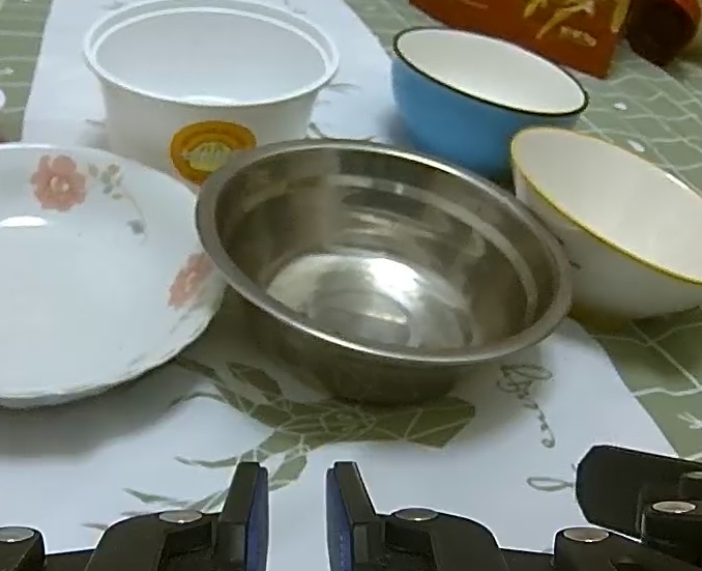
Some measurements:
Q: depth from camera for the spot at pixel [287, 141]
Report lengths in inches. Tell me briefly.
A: I'd estimate 16.7 inches.
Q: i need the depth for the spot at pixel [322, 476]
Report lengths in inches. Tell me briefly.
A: Approximately 11.3 inches.
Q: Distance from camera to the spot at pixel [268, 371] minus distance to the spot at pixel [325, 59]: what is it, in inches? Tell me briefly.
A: Close to -4.2 inches.
